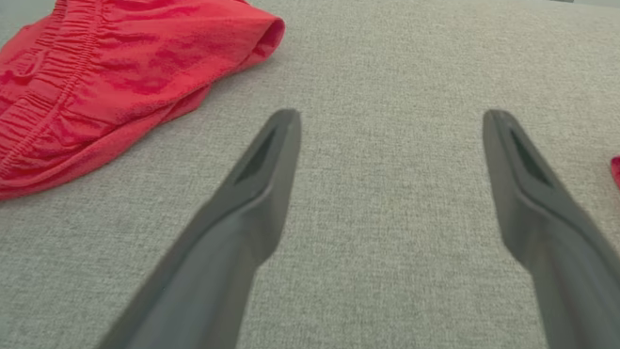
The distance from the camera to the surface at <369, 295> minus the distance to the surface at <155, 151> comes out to -5.4 cm.
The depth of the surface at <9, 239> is 22.3 cm.
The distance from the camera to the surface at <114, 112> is 24.4 cm.
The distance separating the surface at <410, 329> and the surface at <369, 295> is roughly 2.1 cm.
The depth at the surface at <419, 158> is 25.0 cm.
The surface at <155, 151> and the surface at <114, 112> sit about 2.9 cm from each other.
